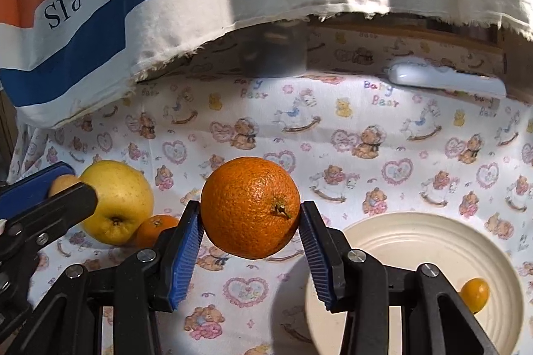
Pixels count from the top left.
- Would a stick that only spans the distance from the camera to the yellow apple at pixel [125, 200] be long enough to touch the brown round fruit at pixel [250, 198] from the camera? Answer in JSON.
- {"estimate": "yes"}
- Before grasping, the arm should get the cream plate at pixel [402, 240] into the image centre. Should the camera yaw right or left? Answer in JSON.
- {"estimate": "right"}
- If a depth image from this camera shows near things brighter, would the brown round fruit at pixel [250, 198] appear darker than the yellow apple? Answer in JSON.
- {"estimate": "no"}
- If this photo were printed as a transparency, would the yellow apple appear on the left or right when viewed face-up? Answer in JSON.
- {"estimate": "left"}
- To centre the bear-print cloth at pixel [365, 146] in a zoomed-in view, which direction should the image itself be dragged, left or right? Answer in JSON.
- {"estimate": "left"}
